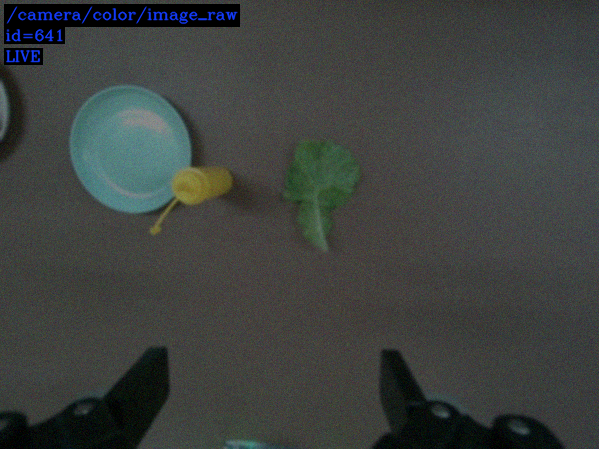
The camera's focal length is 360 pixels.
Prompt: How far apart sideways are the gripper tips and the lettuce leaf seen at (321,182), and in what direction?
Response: right 45 mm

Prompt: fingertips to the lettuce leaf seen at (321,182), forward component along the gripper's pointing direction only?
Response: 417 mm

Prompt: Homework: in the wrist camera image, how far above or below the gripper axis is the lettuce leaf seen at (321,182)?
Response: up 80 mm

